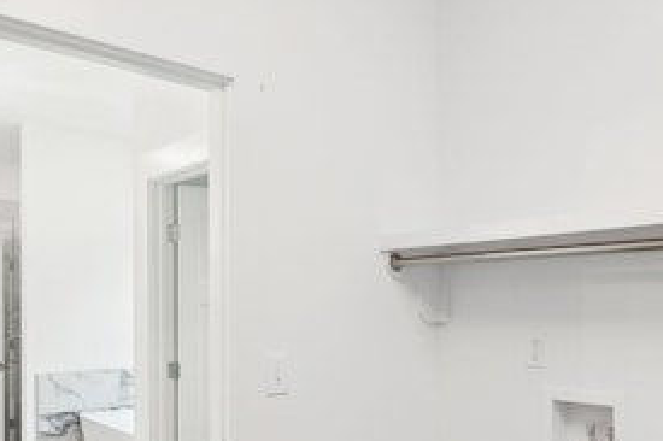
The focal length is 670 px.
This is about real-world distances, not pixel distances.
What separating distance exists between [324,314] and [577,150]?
3.13ft

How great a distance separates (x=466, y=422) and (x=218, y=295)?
3.40 feet

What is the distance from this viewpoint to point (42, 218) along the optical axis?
5.10m

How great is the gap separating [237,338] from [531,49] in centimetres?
136

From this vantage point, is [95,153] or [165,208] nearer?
[165,208]

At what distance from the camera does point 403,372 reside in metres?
2.34

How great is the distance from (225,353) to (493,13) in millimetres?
1504

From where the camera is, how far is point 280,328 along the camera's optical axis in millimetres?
2035

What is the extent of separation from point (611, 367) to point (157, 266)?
2.38 metres

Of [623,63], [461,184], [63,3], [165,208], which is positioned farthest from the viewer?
[165,208]

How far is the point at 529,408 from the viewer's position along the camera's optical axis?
2.12 m

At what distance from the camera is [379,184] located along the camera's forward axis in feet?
7.79

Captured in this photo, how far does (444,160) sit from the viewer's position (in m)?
2.58

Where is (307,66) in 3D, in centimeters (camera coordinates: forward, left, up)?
(222, 7, 46)

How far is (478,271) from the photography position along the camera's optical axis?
7.75 feet

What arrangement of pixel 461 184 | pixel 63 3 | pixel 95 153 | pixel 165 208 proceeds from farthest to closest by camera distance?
pixel 95 153, pixel 165 208, pixel 461 184, pixel 63 3

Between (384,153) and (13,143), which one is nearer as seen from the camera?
(384,153)

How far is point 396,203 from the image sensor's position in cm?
242

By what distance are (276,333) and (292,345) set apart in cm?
7

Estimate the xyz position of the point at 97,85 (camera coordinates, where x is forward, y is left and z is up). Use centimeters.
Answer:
(437, 141, 78)

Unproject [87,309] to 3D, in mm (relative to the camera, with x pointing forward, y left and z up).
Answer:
(5215, 1860, -718)

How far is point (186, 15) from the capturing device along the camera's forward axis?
195 cm

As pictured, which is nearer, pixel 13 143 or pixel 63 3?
pixel 63 3
